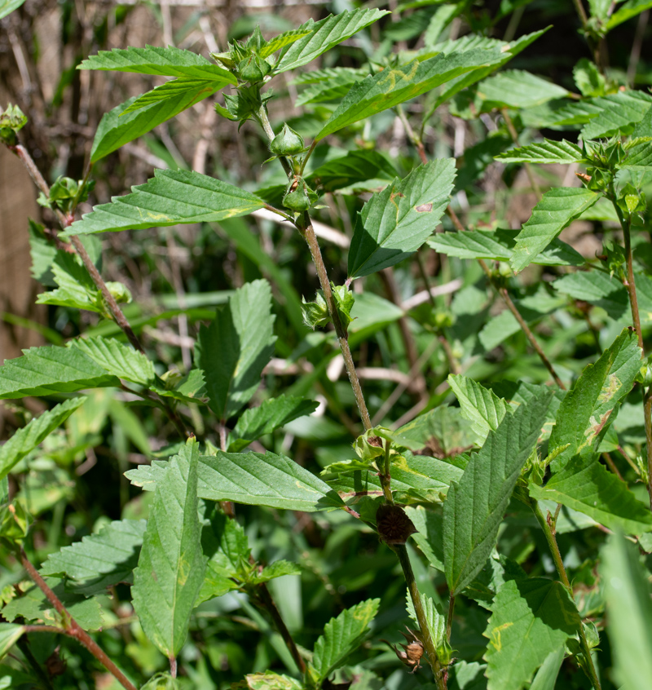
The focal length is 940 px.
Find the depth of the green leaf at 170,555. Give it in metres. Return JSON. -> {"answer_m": 0.199}
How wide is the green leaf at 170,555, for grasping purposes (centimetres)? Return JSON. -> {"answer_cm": 1.4}
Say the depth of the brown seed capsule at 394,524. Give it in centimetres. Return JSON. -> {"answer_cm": 19.6}
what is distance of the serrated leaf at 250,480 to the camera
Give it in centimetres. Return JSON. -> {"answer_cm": 20.2}
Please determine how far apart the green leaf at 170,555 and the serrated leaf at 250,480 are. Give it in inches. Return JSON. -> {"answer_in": 0.9}
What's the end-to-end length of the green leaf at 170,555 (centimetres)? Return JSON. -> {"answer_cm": 4.4}
